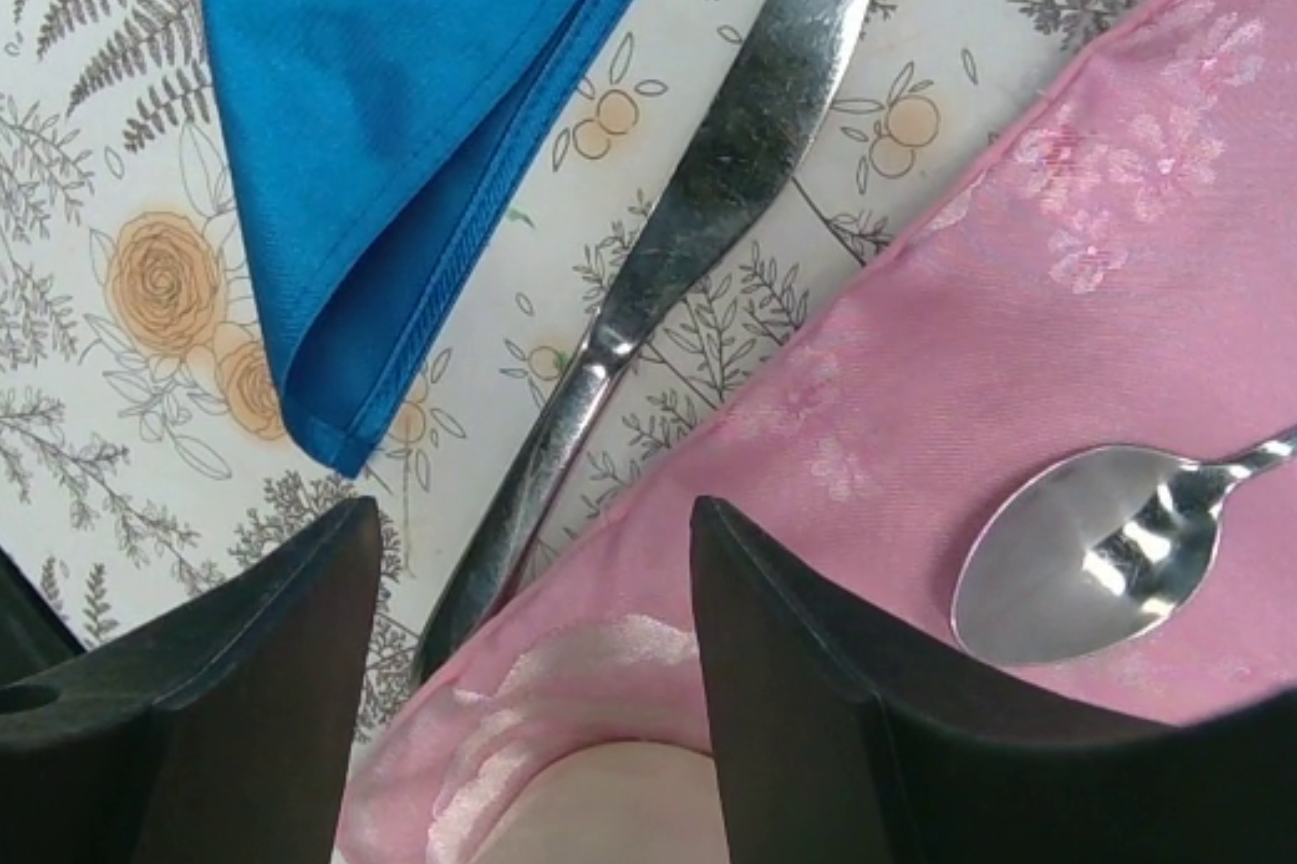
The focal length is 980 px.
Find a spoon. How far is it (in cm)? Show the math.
Position in the image: (1101, 544)
Endpoints: (1113, 446), (1181, 603)
Apparent span = sqrt((1181 - 1113)^2 + (603 - 446)^2) = 171 px
Physical span: about 3.2 cm
Depth = focal length * physical span / apparent span = 980 * 3.2 / 171 = 18.3 cm
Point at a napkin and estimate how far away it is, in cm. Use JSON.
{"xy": [1123, 277], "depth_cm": 17.5}
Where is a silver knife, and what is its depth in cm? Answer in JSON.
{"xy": [770, 108], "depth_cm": 19.8}
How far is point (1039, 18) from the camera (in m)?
0.181
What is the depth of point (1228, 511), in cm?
18.0
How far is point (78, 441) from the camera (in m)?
0.290
